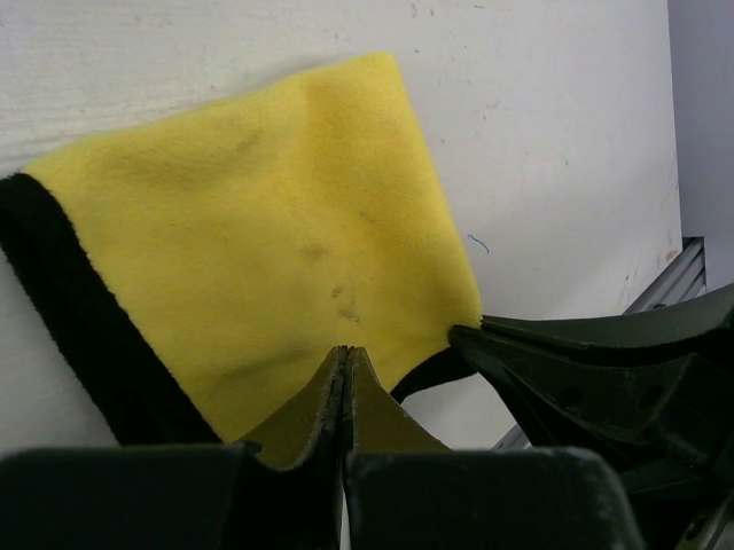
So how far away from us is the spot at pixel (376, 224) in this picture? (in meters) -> 0.186 meters
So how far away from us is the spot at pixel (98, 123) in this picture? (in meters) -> 0.140 meters
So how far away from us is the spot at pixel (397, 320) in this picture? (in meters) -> 0.200 meters
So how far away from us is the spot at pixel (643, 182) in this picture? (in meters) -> 0.473 meters
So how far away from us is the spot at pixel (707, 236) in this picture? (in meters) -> 0.620 meters
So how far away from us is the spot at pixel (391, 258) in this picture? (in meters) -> 0.191 meters
